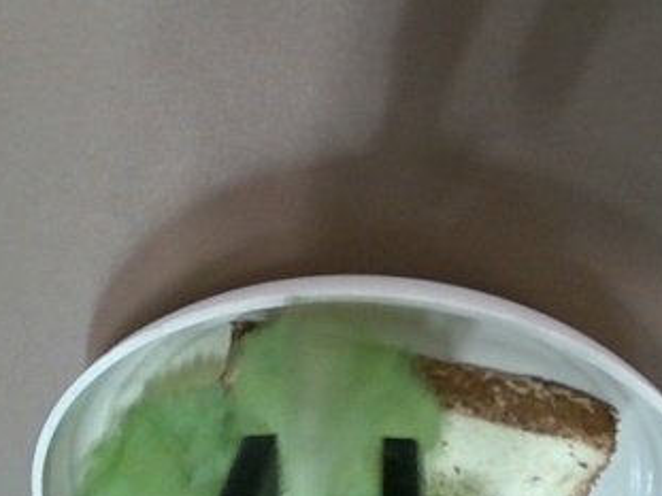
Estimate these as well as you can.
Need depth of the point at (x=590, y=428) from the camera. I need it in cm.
approximately 21.8 cm
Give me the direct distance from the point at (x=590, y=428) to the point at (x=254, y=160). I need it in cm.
approximately 11.3 cm
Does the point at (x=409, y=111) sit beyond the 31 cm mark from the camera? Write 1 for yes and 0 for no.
0
